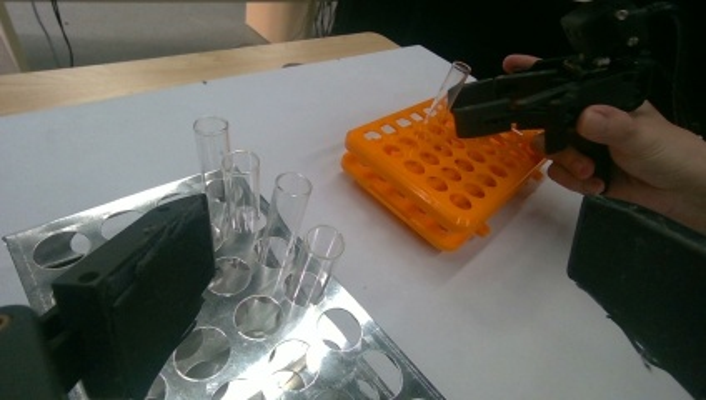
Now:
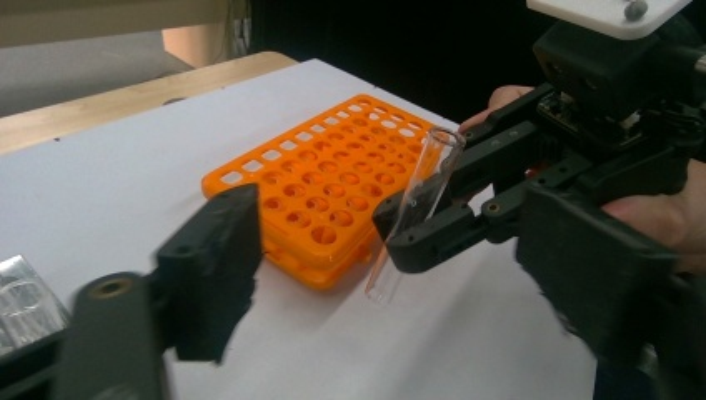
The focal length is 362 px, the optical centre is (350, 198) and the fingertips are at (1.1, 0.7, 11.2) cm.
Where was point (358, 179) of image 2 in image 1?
[485, 159]
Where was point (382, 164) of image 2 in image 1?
[504, 151]
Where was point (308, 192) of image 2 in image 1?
[442, 162]
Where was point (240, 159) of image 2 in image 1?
[378, 122]
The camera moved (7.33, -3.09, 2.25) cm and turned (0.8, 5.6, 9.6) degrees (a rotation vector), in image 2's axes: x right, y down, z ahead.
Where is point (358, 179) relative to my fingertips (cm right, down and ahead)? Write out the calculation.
Same point in image 1: (485, 159)
Lens distortion: small
Without the rotation = (485, 159) rotated by (-0.8, -5.6, -9.6) degrees = (438, 147)
Parallax in x = 438 - 358 = 80 px
Pixels from centre = 438 - 350 = 88 px
Depth = (focal length * move right - pixels from centre * move ahead) / parallax = (362 * 7.33 - 88 * 2.25) / 80 = (2653.46 - 198) / 80 = 2455.46 / 80 = 30.7 cm
Right of the camera = (x - centre x) * depth / focal length = (358 - 350) * 30.7 / 362 = 0.7 cm
Down from the camera = (y - centre y) * depth / focal length = (179 - 198) * 30.7 / 362 = -1.6 cm
Offset = (right, down, depth) - fingertips = (0.7, -1.6, 30.7) - (1.1, 0.7, 11.2) = (-0.4, -2.3, 19.5) cm
Between the fingers? no
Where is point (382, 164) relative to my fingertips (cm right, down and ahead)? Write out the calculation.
Same point in image 1: (504, 151)
Lens distortion: small
Without the rotation = (504, 151) rotated by (-0.8, -5.6, -9.6) degrees = (455, 136)
Parallax in x = 455 - 382 = 73 px
Pixels from centre = 455 - 350 = 105 px
Depth = (focal length * move right - pixels from centre * move ahead) / parallax = (362 * 7.33 - 105 * 2.25) / 73 = (2653.46 - 236.25) / 73 = 2417.21 / 73 = 33.1 cm
Right of the camera ≈ 2.8 cm
Down from the camera ≈ -3.2 cm
Offset = (right, down, depth) - fingertips = (2.8, -3.2, 33.1) - (1.1, 0.7, 11.2) = (1.7, -3.9, 21.9) cm
Between the fingers? no
